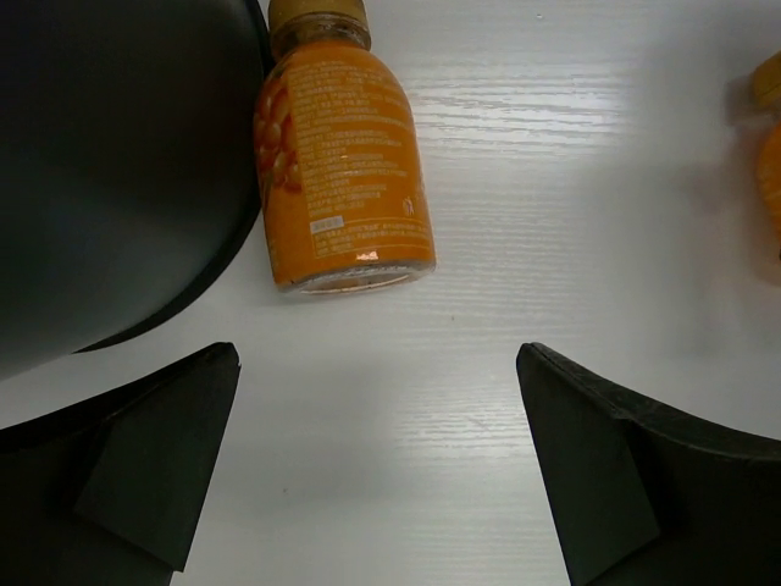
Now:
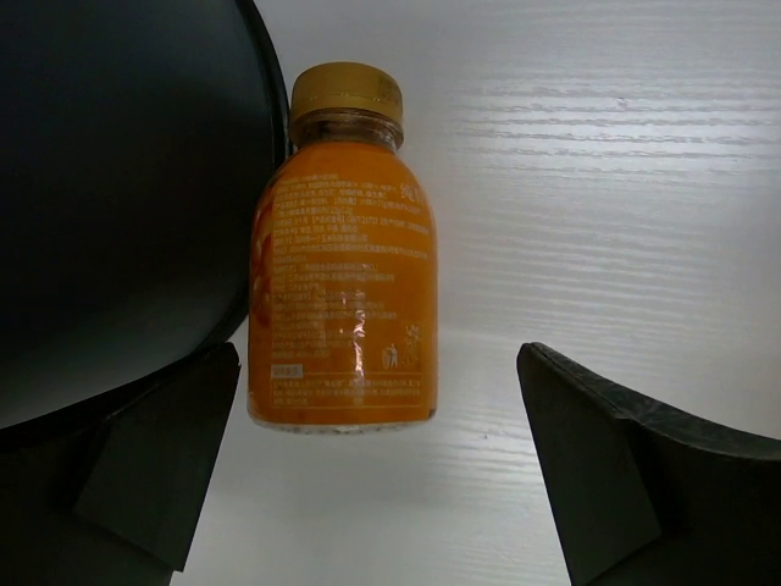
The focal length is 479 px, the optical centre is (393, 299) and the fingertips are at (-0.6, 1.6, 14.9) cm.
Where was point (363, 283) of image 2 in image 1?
[380, 147]
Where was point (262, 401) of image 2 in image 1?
[302, 259]
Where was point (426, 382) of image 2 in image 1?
[429, 233]
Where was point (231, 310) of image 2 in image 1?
[234, 229]
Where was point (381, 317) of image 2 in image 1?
[397, 174]
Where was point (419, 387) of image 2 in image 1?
[427, 234]
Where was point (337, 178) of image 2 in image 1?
[344, 64]
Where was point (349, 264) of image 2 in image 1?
[368, 131]
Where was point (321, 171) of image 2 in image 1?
[328, 59]
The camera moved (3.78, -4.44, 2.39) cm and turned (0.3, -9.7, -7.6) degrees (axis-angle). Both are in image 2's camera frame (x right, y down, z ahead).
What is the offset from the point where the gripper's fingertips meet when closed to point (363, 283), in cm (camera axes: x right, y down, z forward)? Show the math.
In image 1: (380, 147)
Lens distortion: small
With the camera's turn undone = (380, 147) rotated by (-0.3, 9.7, 7.6) degrees = (482, 153)
Shift in y = 153 − 283 = -130 px
Pixels from centre = 153 − 299 = -146 px
Depth = (focal length × move down − pixels from centre × move ahead) / shift = (479 × (-4.44) − (-146) × 2.39) / (-130) = (-2126.76 − (-348.94)) / (-130) = -1777.82 / (-130) = 13.7 cm
Right of the camera = (x − centre x) × depth / focal length = (363 − 393) × 13.7 / 479 = -0.9 cm
Down from the camera = (y − centre y) × depth / focal length = (283 − 299) × 13.7 / 479 = -0.5 cm
From the fingertips = (right, down, depth) − fingertips = (-0.9, -0.5, 13.7) − (-0.6, 1.6, 14.9) = (-0.3, -2.1, -1.2) cm
Would closing now pinch that exact spot? no
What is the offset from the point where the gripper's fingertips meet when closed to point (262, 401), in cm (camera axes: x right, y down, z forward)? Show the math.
In image 1: (302, 259)
Lens distortion: small
With the camera's turn undone = (302, 259) rotated by (-0.3, 9.7, 7.6) degrees = (390, 256)
Shift in y = 256 − 401 = -145 px
Pixels from centre = 256 − 299 = -43 px
Depth = (focal length × move down − pixels from centre × move ahead) / shift = (479 × (-4.44) − (-43) × 2.39) / (-145) = (-2126.76 − (-102.77)) / (-145) = -2023.99 / (-145) = 14.0 cm
Right of the camera = (x − centre x) × depth / focal length = (262 − 393) × 14.0 / 479 = -3.8 cm
Down from the camera = (y − centre y) × depth / focal length = (401 − 299) × 14.0 / 479 = 3.0 cm
From the fingertips = (right, down, depth) − fingertips = (-3.8, 3.0, 14.0) − (-0.6, 1.6, 14.9) = (-3.2, 1.4, -0.9) cm
Would closing now pinch that exact spot? maybe
